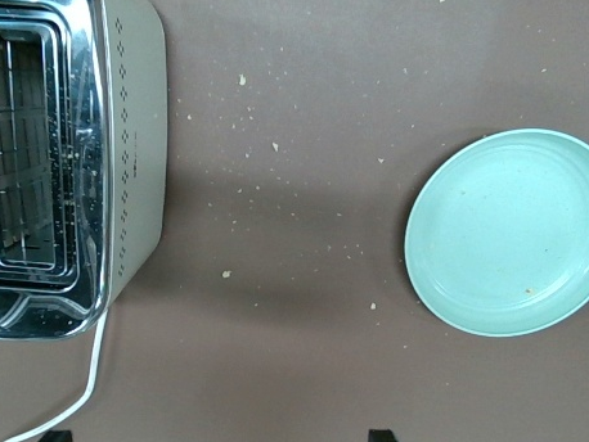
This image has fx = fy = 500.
With the gripper at the image centre, which of its sides is less likely to bump the toaster, right or left? -> Right
Which way should the toaster slide to reach the nearer side edge of the photo, right or left? -> Left
Pushed sideways the short way to the frame's border, which border does the plate near (516,226) hit, right or left? -> Right
